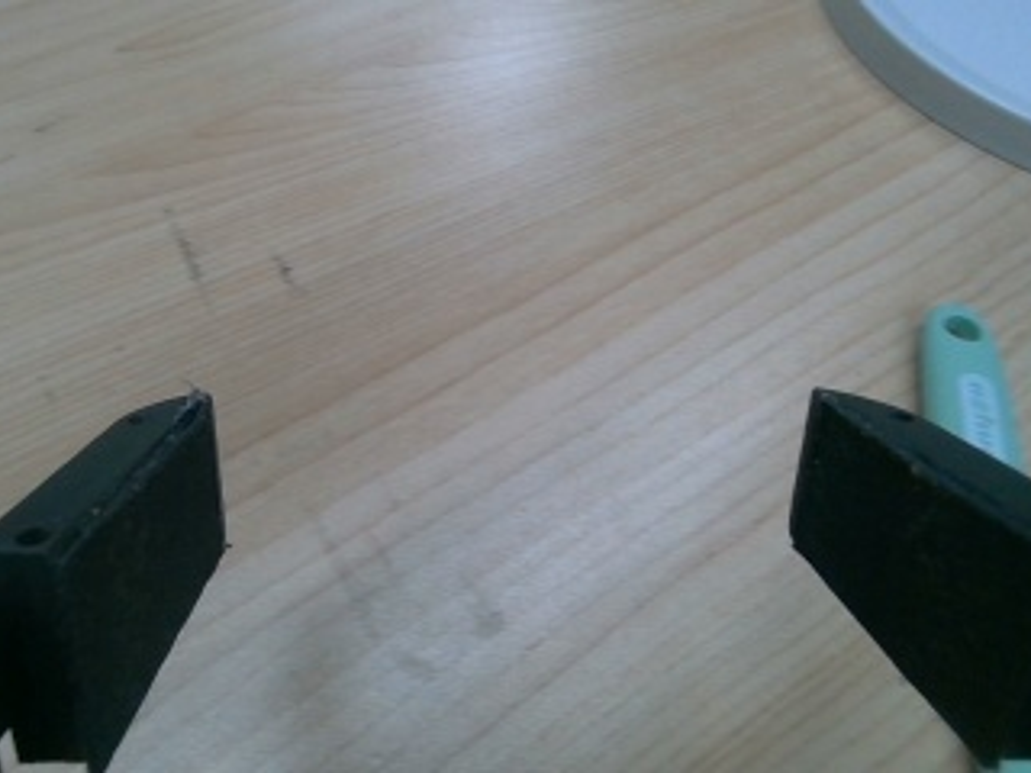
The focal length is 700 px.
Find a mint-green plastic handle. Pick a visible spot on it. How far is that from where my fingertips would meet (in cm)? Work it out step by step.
Where the fingertips would meet: pixel (494, 433), depth ≈ 11.4 cm
Mint-green plastic handle: pixel (964, 384), depth ≈ 15.2 cm
Forward = object depth − fingertip depth = 15.2 − 11.4 = 3.8 cm
Right of the fingertips ≈ 10.6 cm
Down from the fingertips ≈ -0.8 cm
Distance = √(forward² + right² + down²) = √(3.8² + 10.6² + (-0.8)²) = 11.3 cm
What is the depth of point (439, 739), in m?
0.12
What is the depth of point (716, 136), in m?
0.21
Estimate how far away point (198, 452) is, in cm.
8.5
